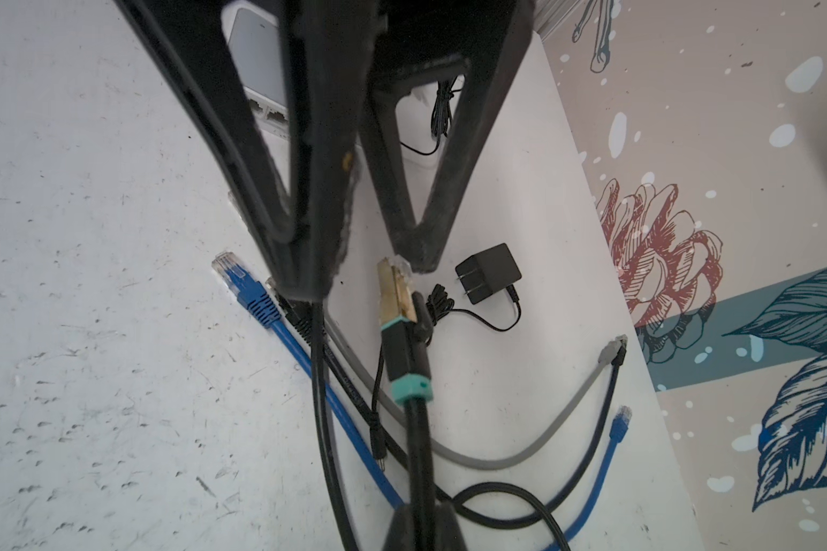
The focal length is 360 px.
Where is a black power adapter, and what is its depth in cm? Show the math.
Location: (487, 271)
Edge pixels: (477, 253), (498, 291)
Size in the image = sqrt((498 - 477)^2 + (291 - 253)^2) = 43 px
True size ≈ 3.4 cm
Distance from the camera = focal length * true size / size in the image = 360 * 3.4 / 43 = 28.5 cm
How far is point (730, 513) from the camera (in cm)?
43.4
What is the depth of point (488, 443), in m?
0.27
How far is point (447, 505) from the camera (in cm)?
9.0
